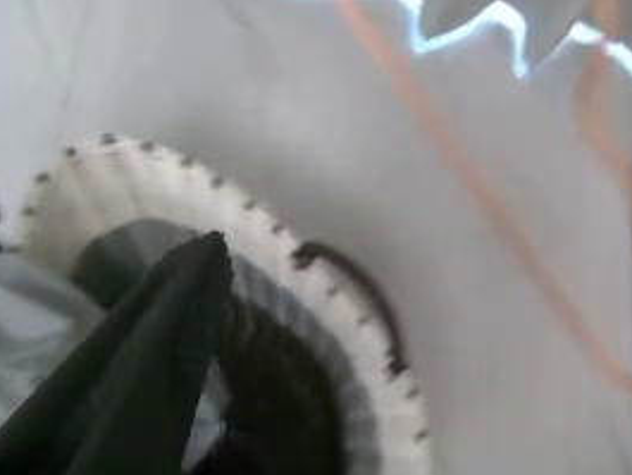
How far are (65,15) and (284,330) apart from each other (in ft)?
1.977

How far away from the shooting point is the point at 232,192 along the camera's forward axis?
0.718 meters

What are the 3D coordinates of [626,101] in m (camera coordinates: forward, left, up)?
(1.340, -0.558, 0.248)

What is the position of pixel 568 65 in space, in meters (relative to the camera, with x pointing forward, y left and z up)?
(1.341, -0.449, 0.308)

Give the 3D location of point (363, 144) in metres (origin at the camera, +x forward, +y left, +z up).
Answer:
(1.245, -0.079, 0.146)

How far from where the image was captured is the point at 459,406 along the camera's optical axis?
114.9cm

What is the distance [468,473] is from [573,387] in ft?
0.733

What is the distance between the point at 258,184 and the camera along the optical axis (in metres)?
1.201

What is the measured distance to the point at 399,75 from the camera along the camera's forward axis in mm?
1288

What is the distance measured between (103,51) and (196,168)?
0.577 metres

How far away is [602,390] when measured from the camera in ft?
3.896

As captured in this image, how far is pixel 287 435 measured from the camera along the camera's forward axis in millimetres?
1043

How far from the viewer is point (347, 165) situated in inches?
48.44

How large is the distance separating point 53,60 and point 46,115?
0.282ft

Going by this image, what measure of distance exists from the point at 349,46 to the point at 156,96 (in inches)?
12.30

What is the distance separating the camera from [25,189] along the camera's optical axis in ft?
3.773

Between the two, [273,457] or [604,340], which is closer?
[273,457]

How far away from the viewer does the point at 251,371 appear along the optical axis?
1057 mm

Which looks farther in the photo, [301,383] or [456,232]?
[456,232]

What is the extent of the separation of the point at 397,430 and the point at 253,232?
229 mm

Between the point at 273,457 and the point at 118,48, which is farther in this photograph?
the point at 118,48
